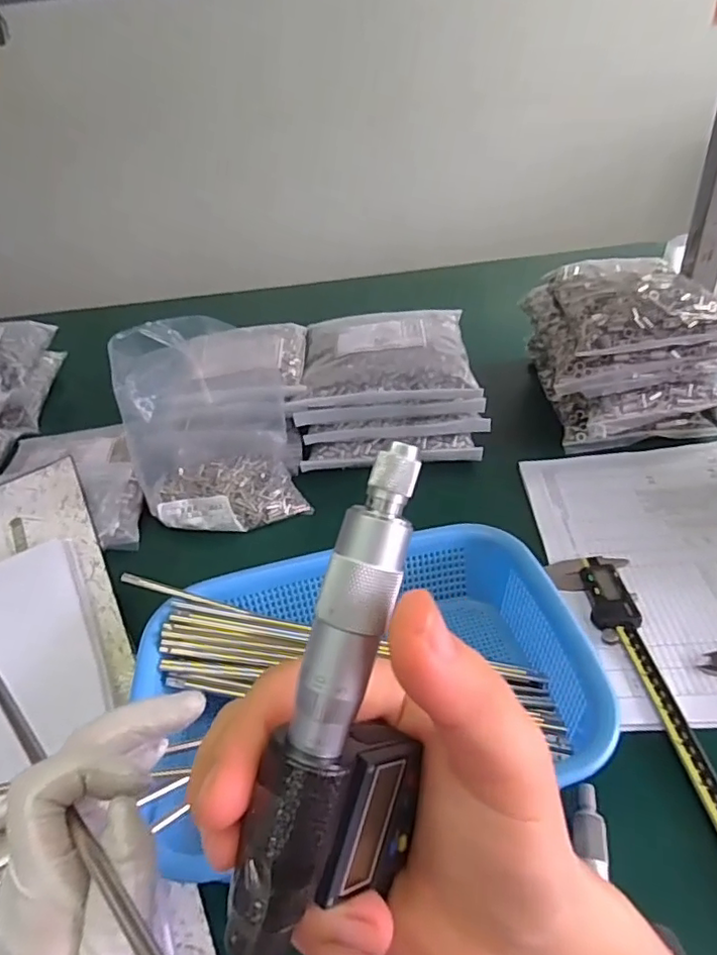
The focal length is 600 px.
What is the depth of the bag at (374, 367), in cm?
65.9
